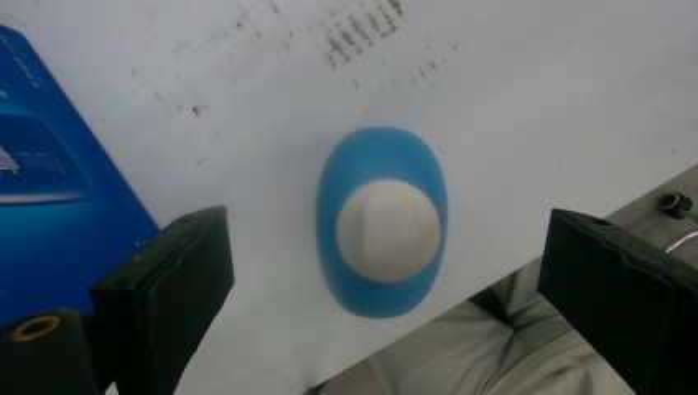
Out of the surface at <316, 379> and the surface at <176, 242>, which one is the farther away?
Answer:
surface at <316, 379>
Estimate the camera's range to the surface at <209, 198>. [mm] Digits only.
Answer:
298
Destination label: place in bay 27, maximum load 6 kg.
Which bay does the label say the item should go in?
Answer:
The item should go in bay 27.
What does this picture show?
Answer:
It shows a blue oval object with a pale round part, seen from above on a white surface between the dark jaws of a gripper.
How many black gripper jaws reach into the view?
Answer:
Two black gripper jaws are visible.
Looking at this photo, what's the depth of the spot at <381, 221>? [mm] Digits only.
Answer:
103
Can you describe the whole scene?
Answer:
A rounded blue object with a pale circular part on it sits on a scuffed white surface, between black gripper jaws. A glossy blue printed item lies at the left. Beyond the edge of the surface at the lower right, there is beige fabric that looks like someone's trousers.
